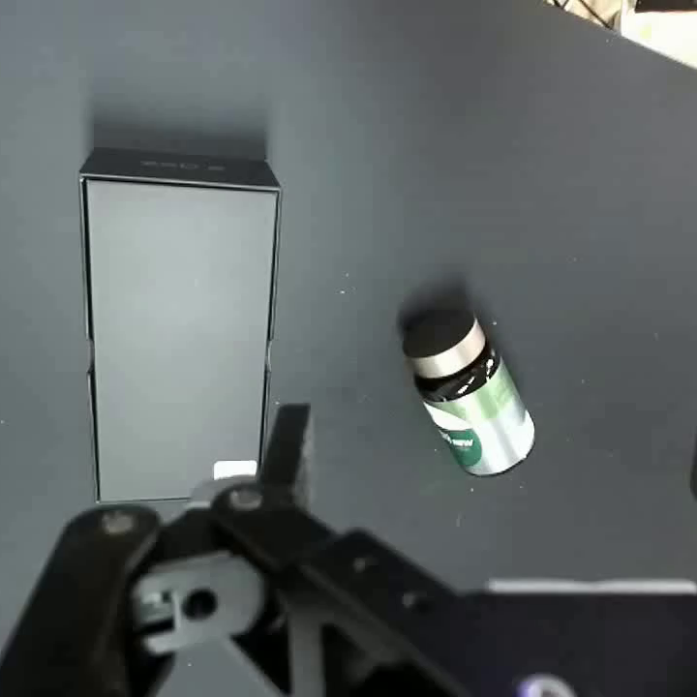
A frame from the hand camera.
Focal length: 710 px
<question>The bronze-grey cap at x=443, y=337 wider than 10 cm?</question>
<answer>no</answer>
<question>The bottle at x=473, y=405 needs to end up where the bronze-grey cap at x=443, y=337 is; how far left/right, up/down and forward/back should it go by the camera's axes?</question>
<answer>left: 2.1 cm, up: 4.7 cm, back: 0.6 cm</answer>
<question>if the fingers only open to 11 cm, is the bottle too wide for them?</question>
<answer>no</answer>
